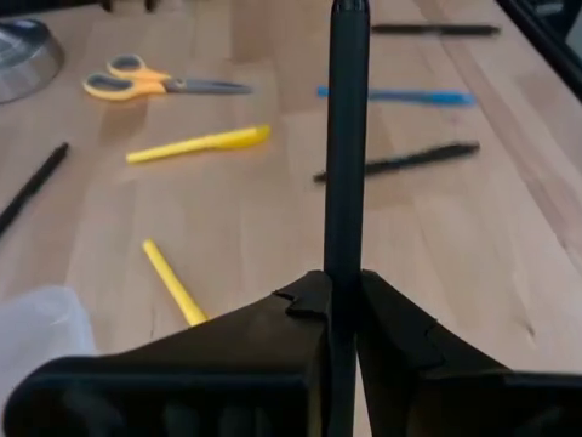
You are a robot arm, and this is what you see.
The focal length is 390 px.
> From the camera, how far is the spot at 127,273 in inches? Answer in a sentence.
The distance from the camera to the spot at 127,273 comes out to 12.0 inches.
> Can you tell me whether the spot at 51,215 or the spot at 195,121 is closer to the camera? Answer in a sentence.
Of the spot at 51,215 and the spot at 195,121, the lower depth value goes to the spot at 51,215.
> Compare the spot at 456,40 with the spot at 188,306: which one is closer to the camera? Answer in a sentence.
Of the spot at 456,40 and the spot at 188,306, the camera is closer to the spot at 188,306.
> Please report the distance between the lens and the spot at 388,109. (in inches) Answer in a sentence.
The image puts the spot at 388,109 at a depth of 15.3 inches.
> Quick one: depth of the spot at 315,197 in inches? Answer in a sentence.
In camera coordinates, the spot at 315,197 has a depth of 13.2 inches.
